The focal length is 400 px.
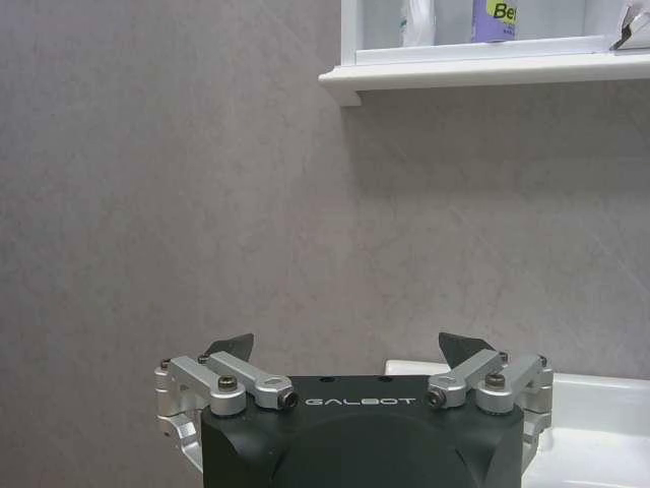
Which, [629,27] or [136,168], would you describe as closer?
[629,27]

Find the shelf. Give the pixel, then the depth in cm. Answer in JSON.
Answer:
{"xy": [488, 70], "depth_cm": 43.8}

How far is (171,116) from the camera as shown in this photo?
589mm

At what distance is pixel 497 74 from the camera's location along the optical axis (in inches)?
17.33

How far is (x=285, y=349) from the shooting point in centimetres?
62.3

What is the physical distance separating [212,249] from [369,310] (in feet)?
0.847

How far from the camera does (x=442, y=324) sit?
571 mm

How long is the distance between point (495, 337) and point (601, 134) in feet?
0.971

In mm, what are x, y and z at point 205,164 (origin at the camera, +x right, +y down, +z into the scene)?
(-181, -127, 598)

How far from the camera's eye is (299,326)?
614 millimetres

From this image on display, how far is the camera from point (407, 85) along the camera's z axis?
47.4 centimetres

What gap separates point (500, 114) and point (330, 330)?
15.07 inches

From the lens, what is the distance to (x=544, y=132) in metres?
0.510

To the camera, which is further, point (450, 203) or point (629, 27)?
point (450, 203)

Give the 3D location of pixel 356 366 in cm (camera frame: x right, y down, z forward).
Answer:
(4.7, 17.9, 60.4)

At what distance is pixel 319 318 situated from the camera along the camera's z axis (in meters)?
0.606

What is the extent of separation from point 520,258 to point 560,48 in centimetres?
25.7
